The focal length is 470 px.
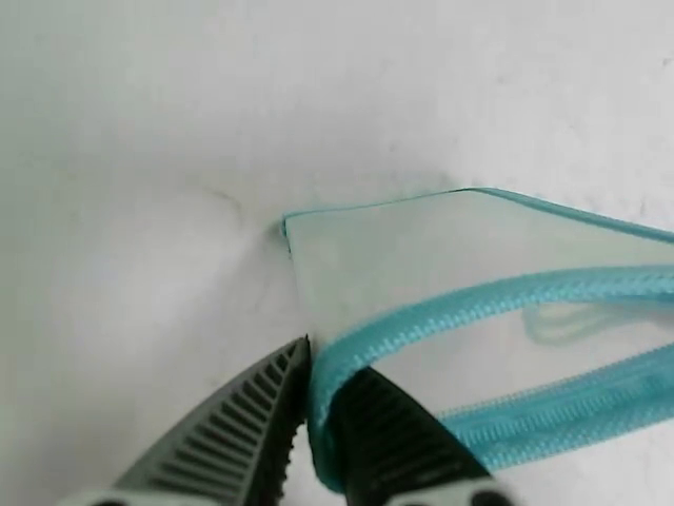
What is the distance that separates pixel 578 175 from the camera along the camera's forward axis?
0.983 ft

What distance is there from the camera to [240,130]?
0.31 metres

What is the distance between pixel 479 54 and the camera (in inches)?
12.10

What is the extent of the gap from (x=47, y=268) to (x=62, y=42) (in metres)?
0.15

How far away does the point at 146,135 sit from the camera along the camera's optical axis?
308mm

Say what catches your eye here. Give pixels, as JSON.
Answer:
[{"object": "pouch", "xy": [421, 265]}]

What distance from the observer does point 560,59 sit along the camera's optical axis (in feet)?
1.00

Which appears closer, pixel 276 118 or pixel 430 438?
pixel 430 438

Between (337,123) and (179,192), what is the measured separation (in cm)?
11.0

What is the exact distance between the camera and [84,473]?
0.954 feet

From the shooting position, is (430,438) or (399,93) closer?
(430,438)

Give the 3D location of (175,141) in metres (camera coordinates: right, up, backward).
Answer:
(-0.104, 0.071, -0.308)

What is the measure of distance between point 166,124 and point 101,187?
0.06 m

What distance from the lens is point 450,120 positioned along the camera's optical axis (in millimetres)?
303

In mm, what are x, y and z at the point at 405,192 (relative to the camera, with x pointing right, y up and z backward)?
(44, 38, -300)

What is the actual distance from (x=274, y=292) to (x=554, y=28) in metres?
0.25

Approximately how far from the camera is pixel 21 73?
312 mm
